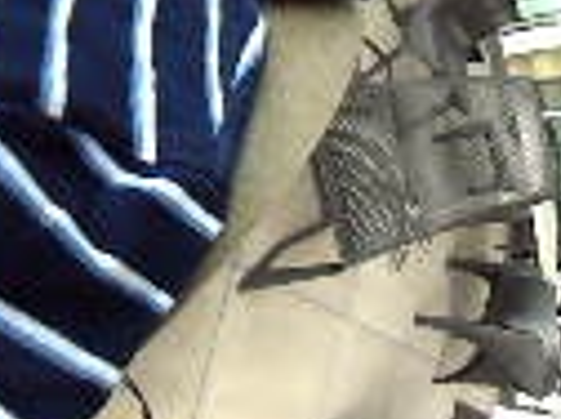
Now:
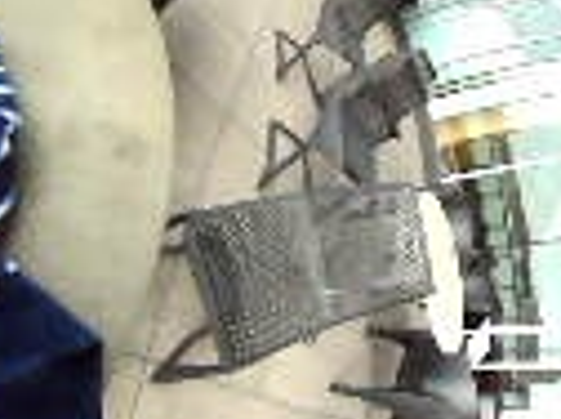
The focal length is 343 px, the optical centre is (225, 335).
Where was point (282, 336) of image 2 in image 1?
[400, 235]
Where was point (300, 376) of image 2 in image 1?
[385, 302]
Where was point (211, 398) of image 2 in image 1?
[297, 315]
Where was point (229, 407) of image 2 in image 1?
[315, 326]
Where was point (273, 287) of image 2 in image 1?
[388, 177]
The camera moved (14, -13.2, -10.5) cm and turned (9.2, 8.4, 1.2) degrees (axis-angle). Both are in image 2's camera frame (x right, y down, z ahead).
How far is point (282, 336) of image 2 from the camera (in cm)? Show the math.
Same point in image 1: (400, 235)
Lens distortion: too large to triangulate
Estimated depth ≈ 97.6 cm
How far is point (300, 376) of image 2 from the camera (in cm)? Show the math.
Same point in image 1: (385, 302)
Lens distortion: too large to triangulate
Estimated depth ≈ 178.2 cm
